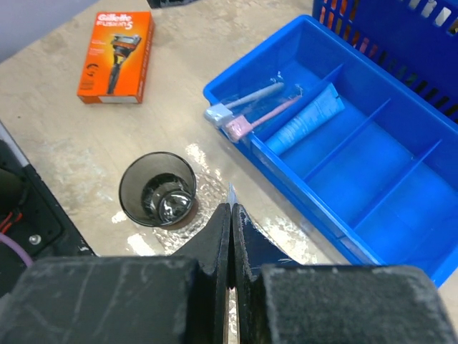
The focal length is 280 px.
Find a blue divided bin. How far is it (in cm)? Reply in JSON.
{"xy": [371, 177], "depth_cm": 40.1}
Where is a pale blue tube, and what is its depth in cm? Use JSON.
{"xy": [326, 105], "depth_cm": 42.1}
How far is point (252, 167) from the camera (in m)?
0.419
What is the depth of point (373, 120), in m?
0.427
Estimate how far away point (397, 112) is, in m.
0.380
